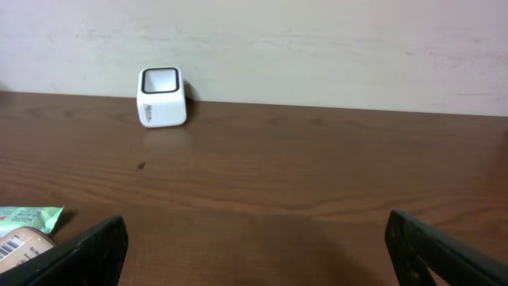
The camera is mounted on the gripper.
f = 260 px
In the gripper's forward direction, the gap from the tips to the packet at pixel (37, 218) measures 14.2 cm.
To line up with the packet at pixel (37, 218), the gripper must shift left.
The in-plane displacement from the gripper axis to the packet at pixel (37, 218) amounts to 23.1 cm left and 11.7 cm down.
